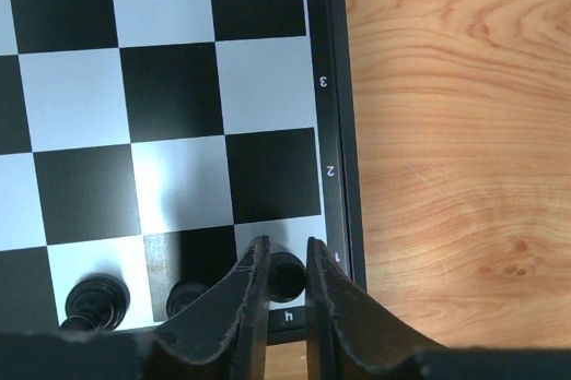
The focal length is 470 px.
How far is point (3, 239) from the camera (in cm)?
15.6
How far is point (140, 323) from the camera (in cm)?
16.5
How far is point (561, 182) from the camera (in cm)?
20.2
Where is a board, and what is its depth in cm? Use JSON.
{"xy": [88, 122], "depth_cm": 15.6}
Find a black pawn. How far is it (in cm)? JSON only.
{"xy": [97, 300], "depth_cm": 15.7}
